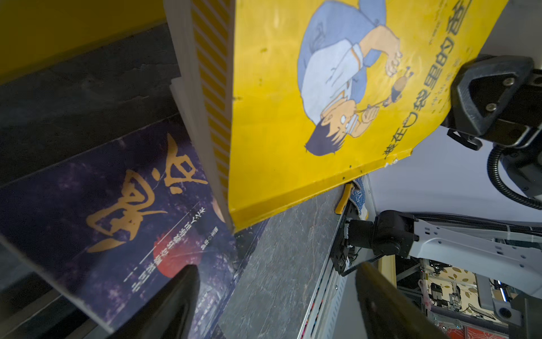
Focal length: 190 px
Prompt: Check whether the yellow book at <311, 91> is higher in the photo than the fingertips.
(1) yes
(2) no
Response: 1

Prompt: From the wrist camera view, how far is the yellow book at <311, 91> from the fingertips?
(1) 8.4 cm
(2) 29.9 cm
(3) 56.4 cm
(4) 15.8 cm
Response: 1

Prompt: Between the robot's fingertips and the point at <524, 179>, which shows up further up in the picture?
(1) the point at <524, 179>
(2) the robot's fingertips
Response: 1

